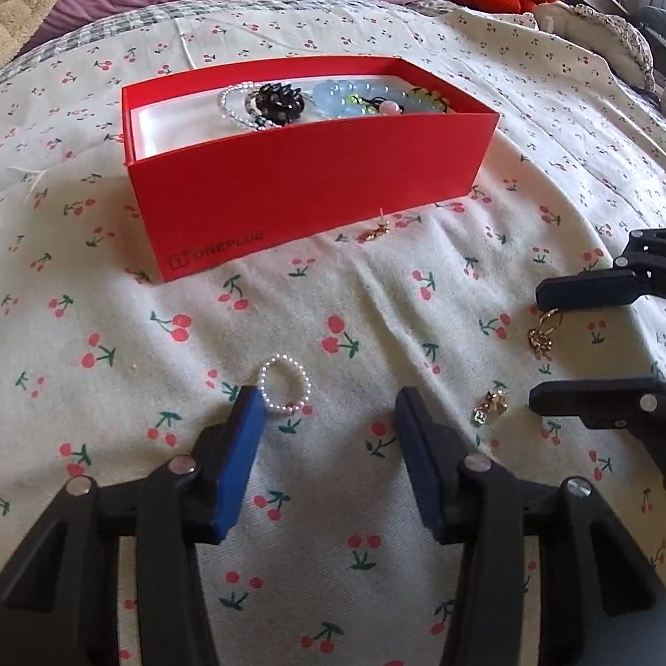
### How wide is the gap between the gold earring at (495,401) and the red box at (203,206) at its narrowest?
9.4 cm

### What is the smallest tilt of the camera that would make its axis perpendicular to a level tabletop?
30 degrees

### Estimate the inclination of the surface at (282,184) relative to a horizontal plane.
85 degrees

